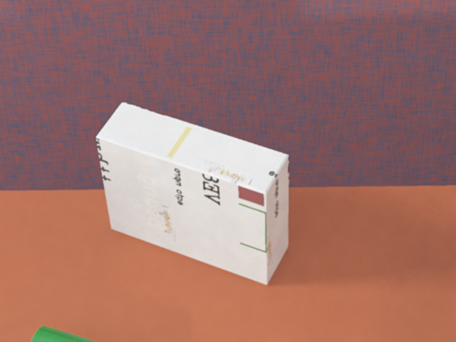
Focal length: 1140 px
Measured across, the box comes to 9 centimetres.
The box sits 52 centimetres from the camera.
